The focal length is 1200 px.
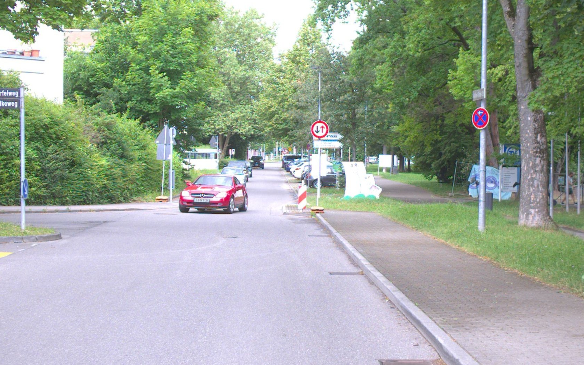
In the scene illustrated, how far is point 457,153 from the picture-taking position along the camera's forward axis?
251ft

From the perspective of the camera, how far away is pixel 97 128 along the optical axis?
43.2 metres

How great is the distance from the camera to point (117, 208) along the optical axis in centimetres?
3788

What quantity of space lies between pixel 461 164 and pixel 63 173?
1685 inches

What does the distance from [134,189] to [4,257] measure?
25085mm

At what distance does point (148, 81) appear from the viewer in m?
60.4

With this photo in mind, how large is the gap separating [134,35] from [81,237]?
127ft

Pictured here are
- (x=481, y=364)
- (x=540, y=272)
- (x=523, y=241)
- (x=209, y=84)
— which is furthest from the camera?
(x=209, y=84)

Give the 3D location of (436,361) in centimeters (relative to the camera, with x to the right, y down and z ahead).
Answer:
(118, 145, 978)

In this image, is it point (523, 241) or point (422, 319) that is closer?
point (422, 319)

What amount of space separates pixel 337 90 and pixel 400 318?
4271 centimetres

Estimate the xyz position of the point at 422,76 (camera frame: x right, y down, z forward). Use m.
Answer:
(6.47, -5.26, 59.46)

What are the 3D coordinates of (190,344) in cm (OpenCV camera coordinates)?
(-88, 140, 1040)

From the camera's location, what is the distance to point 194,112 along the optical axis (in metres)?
60.8

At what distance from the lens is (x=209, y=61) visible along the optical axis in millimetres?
63125

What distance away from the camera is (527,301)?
1317 cm

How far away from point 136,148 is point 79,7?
54.2 feet

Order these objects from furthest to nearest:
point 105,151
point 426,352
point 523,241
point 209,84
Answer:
1. point 209,84
2. point 105,151
3. point 523,241
4. point 426,352

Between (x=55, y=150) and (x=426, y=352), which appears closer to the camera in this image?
(x=426, y=352)

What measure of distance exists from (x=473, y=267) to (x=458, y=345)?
7.68 m

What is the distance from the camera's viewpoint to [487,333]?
10604 mm

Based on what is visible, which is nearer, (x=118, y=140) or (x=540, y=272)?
(x=540, y=272)

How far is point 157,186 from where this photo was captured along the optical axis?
158ft
